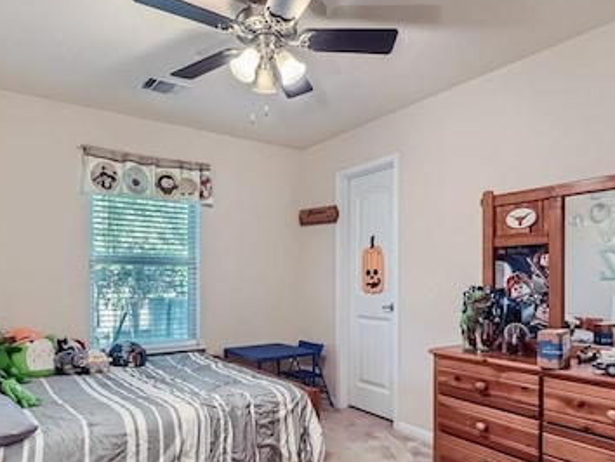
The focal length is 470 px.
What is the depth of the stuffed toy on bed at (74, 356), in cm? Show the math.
Opposite edges: (72, 338), (72, 374)
Physical size: about 25.8 cm
Size in pixels = 374 - 338 = 36 px
Distance from the camera = focal length * physical size / size in pixels = 470 * 25.8 / 36 = 336.8 cm
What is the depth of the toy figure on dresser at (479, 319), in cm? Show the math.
Opposite edges: (478, 285), (478, 353)
Physical size: about 39.2 cm
Size in pixels = 353 - 285 = 68 px
Distance from the camera = focal length * physical size / size in pixels = 470 * 39.2 / 68 = 270.9 cm
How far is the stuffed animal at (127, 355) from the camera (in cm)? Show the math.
Opposite edges: (108, 354), (146, 354)
Physical size: about 30.1 cm
Size in pixels = 146 - 108 = 38 px
Distance from the camera = focal length * physical size / size in pixels = 470 * 30.1 / 38 = 372.3 cm
